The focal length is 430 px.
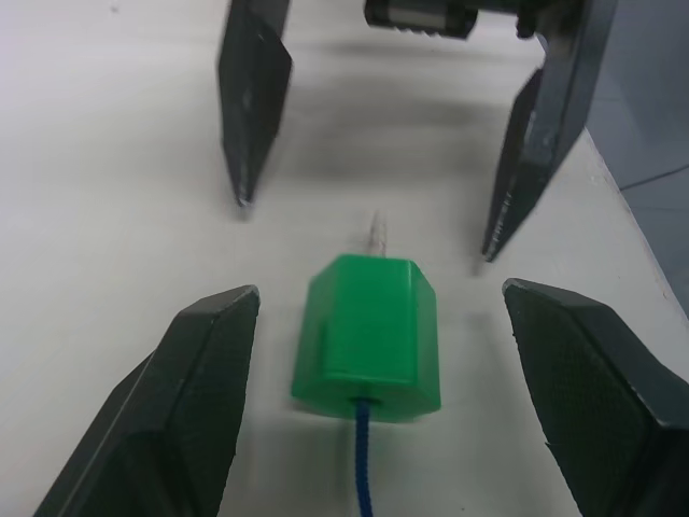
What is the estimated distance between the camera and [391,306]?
9.1 cm

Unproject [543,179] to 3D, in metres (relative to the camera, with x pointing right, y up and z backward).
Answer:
(0.051, 0.020, -0.107)

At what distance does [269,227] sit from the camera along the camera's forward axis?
0.449 ft

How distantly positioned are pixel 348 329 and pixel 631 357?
4.9cm

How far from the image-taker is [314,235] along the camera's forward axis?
136 mm

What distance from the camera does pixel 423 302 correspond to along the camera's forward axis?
0.098m

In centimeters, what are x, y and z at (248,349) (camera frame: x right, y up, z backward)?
(-2.1, -2.0, -9.1)

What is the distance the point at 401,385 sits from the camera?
8.2cm

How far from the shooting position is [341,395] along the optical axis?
91mm

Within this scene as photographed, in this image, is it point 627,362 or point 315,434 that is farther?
point 315,434

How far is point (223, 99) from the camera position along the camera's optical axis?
0.126m

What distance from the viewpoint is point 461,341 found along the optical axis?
4.44 inches

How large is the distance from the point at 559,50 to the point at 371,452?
111 millimetres

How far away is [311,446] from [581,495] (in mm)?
57

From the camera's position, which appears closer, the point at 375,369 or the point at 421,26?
the point at 375,369

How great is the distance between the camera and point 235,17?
4.83 inches

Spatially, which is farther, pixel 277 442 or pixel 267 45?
pixel 267 45

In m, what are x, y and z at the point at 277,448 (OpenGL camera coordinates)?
(-0.016, -0.045, -0.099)

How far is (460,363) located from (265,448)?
0.172ft

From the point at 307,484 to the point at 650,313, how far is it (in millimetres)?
107

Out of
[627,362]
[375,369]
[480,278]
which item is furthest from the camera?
[480,278]

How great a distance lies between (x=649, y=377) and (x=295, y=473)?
7.4 cm

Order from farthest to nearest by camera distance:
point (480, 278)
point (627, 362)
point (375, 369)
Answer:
point (480, 278) > point (375, 369) > point (627, 362)
